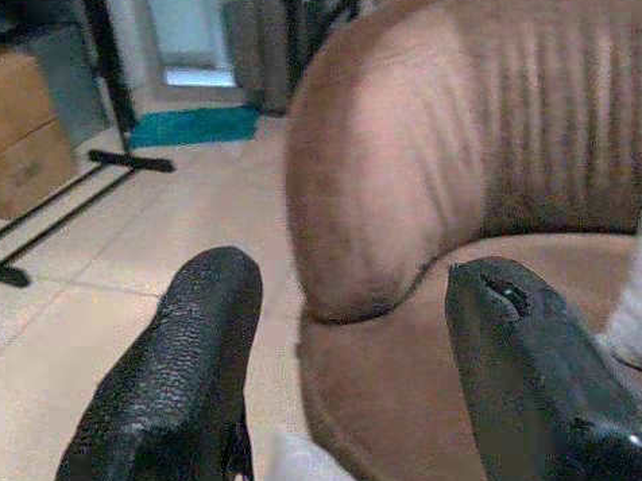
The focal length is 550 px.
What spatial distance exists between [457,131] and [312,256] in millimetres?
281

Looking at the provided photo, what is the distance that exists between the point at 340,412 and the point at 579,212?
0.474 metres

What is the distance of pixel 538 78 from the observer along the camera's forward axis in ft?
2.527

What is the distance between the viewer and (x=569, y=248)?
813mm

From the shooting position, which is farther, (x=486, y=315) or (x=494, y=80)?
(x=494, y=80)

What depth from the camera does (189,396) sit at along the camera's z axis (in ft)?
0.197

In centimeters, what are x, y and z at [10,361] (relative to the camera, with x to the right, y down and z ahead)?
(-67.4, 26.3, 119.3)

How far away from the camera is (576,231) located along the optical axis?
846 millimetres

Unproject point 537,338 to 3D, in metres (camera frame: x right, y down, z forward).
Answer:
(0.027, 0.012, 0.070)

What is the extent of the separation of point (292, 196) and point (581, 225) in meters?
0.467

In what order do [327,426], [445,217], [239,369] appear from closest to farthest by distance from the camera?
[239,369], [327,426], [445,217]

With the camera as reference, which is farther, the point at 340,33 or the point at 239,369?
the point at 340,33

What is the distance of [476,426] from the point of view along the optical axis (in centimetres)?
8.4

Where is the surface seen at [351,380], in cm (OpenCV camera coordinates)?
(3.6, 16.4, 65.0)

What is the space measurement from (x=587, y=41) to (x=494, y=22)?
13.0cm

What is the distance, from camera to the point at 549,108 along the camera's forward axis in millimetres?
777

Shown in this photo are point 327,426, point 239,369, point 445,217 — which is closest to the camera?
point 239,369

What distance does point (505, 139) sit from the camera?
2.580 feet

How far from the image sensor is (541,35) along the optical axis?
76.7 centimetres

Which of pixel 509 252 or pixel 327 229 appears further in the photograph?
pixel 509 252

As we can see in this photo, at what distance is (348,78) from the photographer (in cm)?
68.0

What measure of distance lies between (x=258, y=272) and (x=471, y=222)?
0.770 meters
